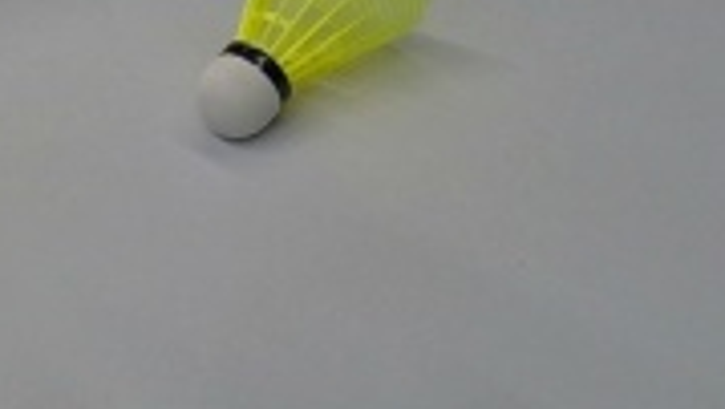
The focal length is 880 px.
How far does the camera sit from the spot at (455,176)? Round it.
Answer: ~27 cm.
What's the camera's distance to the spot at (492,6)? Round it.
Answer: ~34 cm.
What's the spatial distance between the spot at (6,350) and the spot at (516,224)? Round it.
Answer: ~14 cm.
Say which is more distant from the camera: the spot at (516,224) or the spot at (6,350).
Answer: The spot at (516,224).
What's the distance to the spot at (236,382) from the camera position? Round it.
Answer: ~21 cm.
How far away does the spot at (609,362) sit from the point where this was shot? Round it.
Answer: ~21 cm.
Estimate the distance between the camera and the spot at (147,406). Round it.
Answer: ~20 cm.
